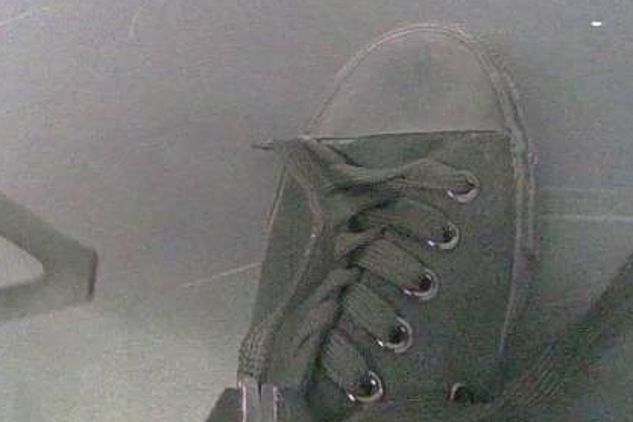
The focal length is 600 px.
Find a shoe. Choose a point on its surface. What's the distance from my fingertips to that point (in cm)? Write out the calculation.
Where the fingertips would meet: at (260, 421), depth ≈ 9.6 cm
Shoe: at (398, 261), depth ≈ 16.2 cm
Forward = object depth - fingertip depth = 16.2 - 9.6 = 6.6 cm
Right of the fingertips ≈ 3.9 cm
Down from the fingertips ≈ -2.0 cm
Total distance = √(forward² + right² + down²) = √(6.6² + 3.9² + (-2.0)²) = 7.9 cm
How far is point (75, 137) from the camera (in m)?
0.314
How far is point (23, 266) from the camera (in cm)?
28.5
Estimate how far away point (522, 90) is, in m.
0.224
